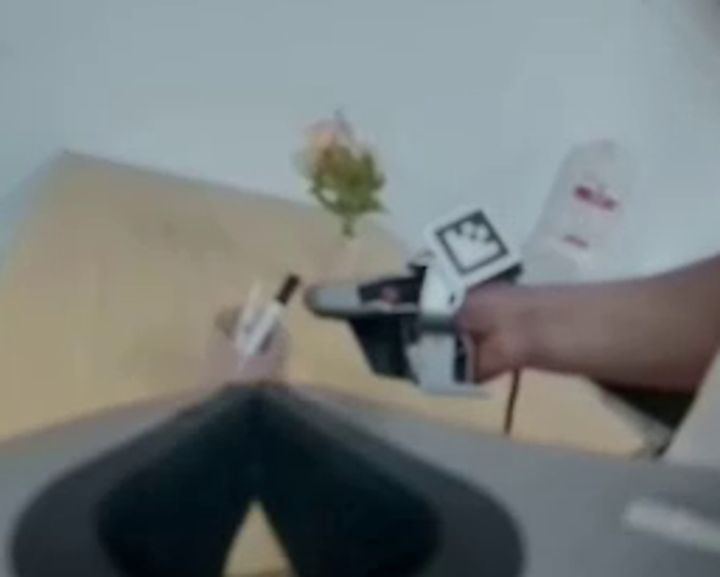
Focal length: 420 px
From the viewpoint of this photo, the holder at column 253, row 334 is 42.3 cm away.
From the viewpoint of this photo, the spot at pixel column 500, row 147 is 155.9 cm away.
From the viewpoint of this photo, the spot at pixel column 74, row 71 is 77.4 cm away.
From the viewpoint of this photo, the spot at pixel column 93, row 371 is 38.3 cm away.
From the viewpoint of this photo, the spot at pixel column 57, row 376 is 35.1 cm away.
